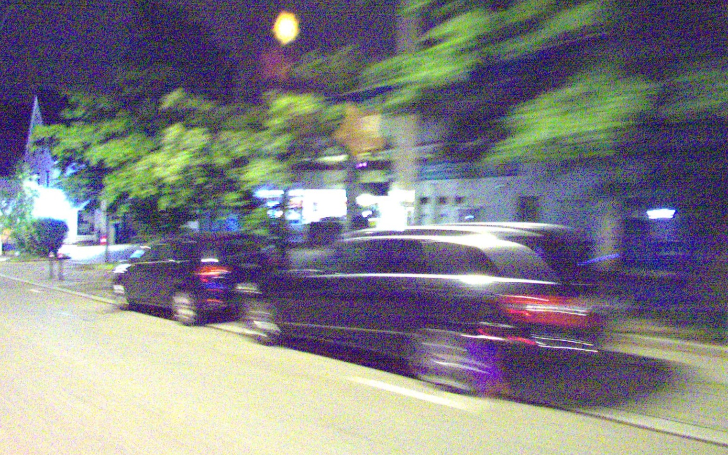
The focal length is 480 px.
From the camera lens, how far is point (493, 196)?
872 inches

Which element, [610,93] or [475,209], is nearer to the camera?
[610,93]

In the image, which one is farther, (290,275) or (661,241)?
(661,241)

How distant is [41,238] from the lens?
2801 cm

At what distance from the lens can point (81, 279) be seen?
15582 millimetres

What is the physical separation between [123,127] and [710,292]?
14.5 metres

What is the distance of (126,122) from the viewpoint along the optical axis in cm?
1439

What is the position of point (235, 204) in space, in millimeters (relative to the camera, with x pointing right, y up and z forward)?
(-3566, 629, 13207)

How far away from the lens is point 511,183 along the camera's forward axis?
21583 mm

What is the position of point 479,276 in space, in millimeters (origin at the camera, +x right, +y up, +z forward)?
(1022, -417, 4205)

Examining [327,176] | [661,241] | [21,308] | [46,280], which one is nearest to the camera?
[21,308]

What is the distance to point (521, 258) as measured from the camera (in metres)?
4.05

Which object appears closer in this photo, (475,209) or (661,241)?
(661,241)

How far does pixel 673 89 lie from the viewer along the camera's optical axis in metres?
5.13

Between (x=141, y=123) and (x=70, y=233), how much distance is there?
21.7 meters

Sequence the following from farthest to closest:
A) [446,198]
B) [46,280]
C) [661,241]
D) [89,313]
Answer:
[446,198] > [46,280] > [661,241] > [89,313]

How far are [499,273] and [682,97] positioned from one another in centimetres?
269

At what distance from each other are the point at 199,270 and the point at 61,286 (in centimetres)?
888

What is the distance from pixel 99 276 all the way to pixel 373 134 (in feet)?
39.5

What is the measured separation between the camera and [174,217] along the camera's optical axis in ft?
51.9

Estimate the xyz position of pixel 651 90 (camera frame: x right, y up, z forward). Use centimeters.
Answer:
(286, 132, 474)

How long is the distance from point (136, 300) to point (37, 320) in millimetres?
1606

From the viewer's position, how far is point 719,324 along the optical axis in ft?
18.3
